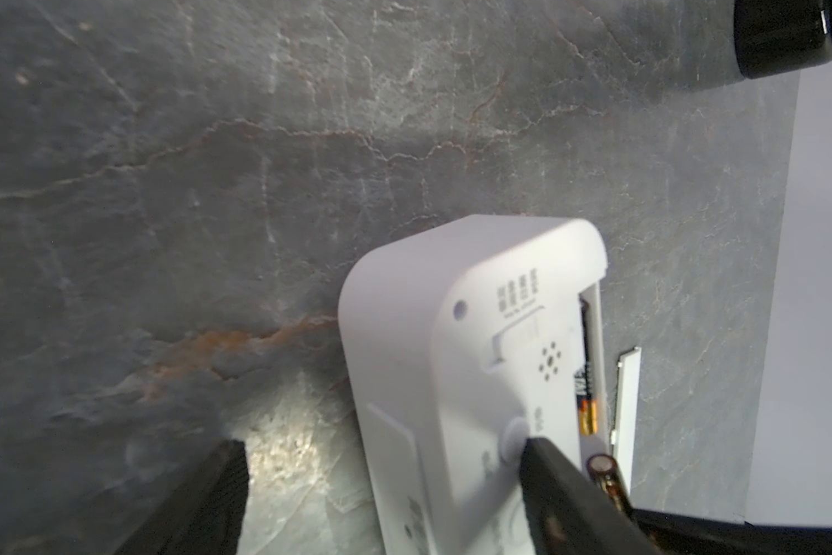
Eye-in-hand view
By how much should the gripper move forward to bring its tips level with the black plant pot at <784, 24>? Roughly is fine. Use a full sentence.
The fingertips would draw level with the black plant pot at <784, 24> after a forward move of 11 inches.
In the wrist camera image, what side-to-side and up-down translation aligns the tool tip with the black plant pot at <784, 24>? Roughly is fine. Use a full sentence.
The in-plane displacement between the gripper axis and the black plant pot at <784, 24> amounts to 13 inches right and 4 inches up.
